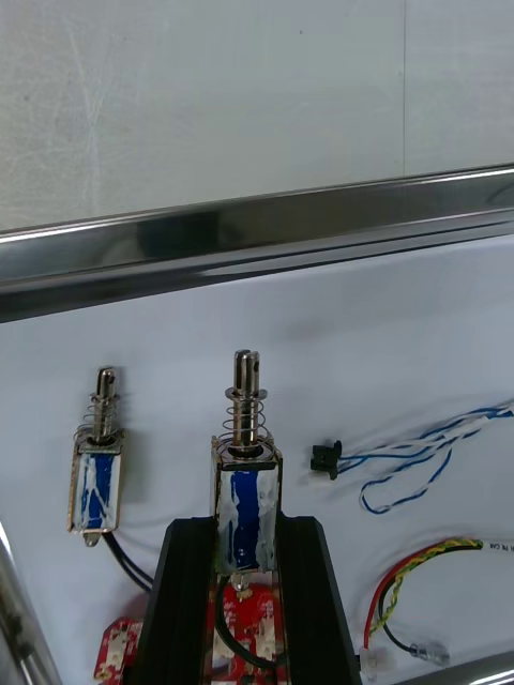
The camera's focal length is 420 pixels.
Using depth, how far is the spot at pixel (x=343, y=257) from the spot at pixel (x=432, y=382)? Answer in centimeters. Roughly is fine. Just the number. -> 6
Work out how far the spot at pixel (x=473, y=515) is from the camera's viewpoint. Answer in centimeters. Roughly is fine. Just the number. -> 18
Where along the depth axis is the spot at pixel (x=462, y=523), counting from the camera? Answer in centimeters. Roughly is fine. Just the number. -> 18
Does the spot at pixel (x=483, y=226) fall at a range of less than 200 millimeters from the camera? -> yes
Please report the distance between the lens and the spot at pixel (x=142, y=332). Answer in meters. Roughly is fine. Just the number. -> 0.13
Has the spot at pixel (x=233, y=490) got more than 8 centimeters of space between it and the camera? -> yes
